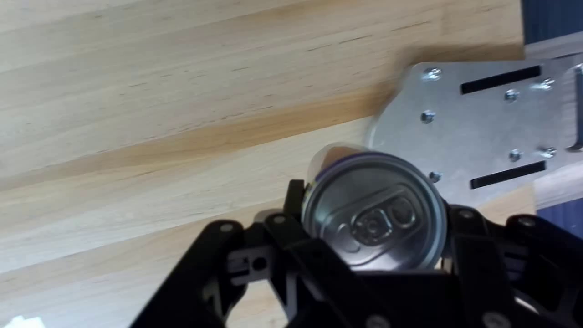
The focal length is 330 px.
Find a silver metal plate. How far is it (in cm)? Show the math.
Location: (484, 125)
Opposite edges: (472, 62), (480, 203)
Size in pixels = sqrt((480 - 472)^2 + (203 - 62)^2) = 141 px
True size: about 16.3 cm
Depth = focal length * true size / size in pixels = 330 * 16.3 / 141 = 38.1 cm
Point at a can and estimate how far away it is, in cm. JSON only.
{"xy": [373, 206], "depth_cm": 13.8}
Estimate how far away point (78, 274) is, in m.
0.38
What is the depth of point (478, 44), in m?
0.37
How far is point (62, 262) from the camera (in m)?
0.37
